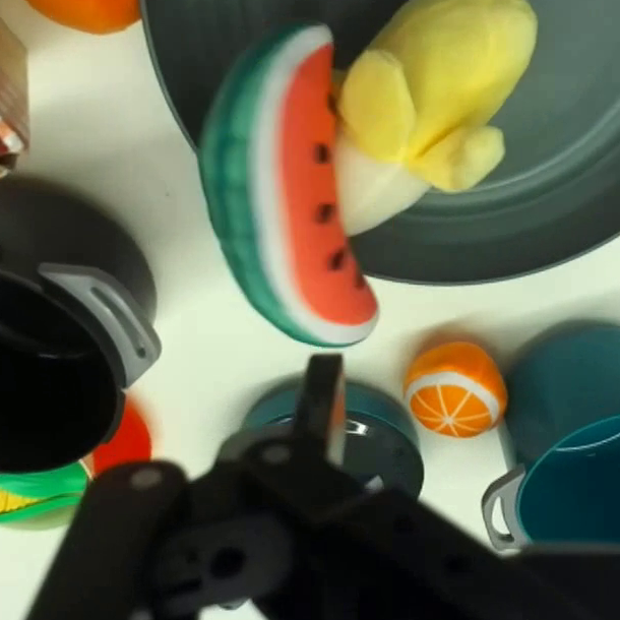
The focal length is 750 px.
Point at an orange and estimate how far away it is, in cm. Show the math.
Location: (453, 388)
Edge pixels: (433, 347), (476, 434)
Apparent span = √((476 − 433)² + (434 − 347)²) = 97 px
True span ≈ 5.2 cm
Depth = focal length × true span / apparent span = 750 × 5.2 / 97 = 40.2 cm
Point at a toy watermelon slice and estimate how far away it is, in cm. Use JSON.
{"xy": [272, 124], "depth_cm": 24.2}
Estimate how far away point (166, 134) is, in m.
0.342
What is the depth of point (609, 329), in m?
0.417
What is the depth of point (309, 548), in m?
0.099
